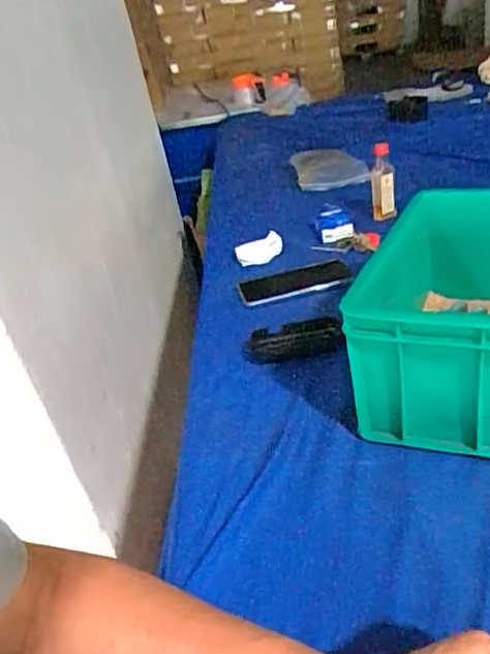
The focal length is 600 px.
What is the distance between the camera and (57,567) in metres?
0.400

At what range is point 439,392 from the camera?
19.89 inches

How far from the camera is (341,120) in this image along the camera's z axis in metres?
1.644

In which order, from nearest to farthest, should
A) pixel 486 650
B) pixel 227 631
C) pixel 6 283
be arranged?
1. pixel 486 650
2. pixel 227 631
3. pixel 6 283

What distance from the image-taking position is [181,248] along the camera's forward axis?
5.717ft

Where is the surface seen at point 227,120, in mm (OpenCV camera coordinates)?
(-42, -591, 1846)

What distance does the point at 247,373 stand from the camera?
0.691 m

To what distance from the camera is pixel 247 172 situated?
163.1 cm

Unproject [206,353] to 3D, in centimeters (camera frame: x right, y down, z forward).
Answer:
(-4.6, 3.4, 75.3)

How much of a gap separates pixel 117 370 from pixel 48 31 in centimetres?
74.2

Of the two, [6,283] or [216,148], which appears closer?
[6,283]

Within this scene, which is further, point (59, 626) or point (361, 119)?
point (361, 119)

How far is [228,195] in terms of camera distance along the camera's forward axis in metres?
1.583

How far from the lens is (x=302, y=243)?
1.017m

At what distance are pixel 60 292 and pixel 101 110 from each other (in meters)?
0.557

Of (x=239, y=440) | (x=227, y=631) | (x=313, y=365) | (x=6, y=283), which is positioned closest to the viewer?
(x=227, y=631)

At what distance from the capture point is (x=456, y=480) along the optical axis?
492 millimetres

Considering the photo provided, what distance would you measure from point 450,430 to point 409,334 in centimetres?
10.6

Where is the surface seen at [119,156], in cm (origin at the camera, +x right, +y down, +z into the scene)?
(-29.9, -40.7, 156.6)

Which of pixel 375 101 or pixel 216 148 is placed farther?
pixel 216 148

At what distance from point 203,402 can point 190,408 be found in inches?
0.59

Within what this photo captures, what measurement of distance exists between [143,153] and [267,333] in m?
1.083

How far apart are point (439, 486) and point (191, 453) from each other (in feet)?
0.801
